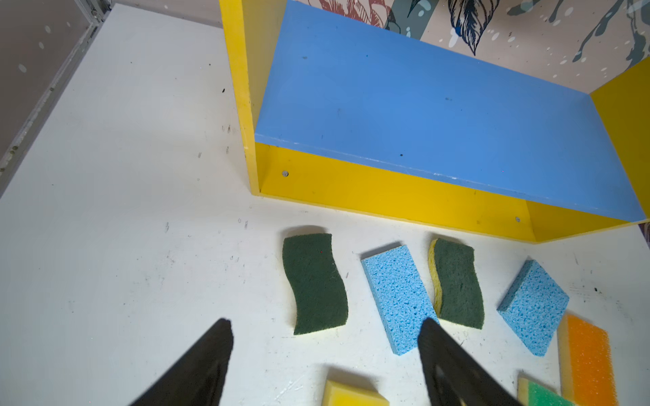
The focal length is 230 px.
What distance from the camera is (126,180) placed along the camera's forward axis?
1.015 feet

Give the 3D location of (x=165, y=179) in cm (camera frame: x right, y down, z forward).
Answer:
(-22.2, -2.5, 32.1)

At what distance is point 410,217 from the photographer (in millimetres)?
373

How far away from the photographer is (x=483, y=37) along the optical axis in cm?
49.3

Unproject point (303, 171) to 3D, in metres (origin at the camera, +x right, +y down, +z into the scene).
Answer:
(-0.032, -0.040, 0.359)

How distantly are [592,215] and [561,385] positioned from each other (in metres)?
0.244

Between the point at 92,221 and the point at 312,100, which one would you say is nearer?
the point at 312,100

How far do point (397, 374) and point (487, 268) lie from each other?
0.734 feet

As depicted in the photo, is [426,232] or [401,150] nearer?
[401,150]

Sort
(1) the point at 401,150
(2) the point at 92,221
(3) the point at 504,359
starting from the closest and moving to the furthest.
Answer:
(1) the point at 401,150 → (2) the point at 92,221 → (3) the point at 504,359

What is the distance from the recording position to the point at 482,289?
0.367m

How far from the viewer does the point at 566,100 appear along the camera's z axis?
347 millimetres

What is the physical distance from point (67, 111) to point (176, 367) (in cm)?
44.3

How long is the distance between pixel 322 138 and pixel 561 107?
1.233 feet

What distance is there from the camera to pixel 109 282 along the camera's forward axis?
267 mm

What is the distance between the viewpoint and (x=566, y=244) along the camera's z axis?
1.446ft

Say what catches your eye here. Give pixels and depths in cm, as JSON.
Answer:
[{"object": "white table", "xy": [123, 211], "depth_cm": 29.5}]

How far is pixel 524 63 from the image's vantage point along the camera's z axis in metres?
0.539
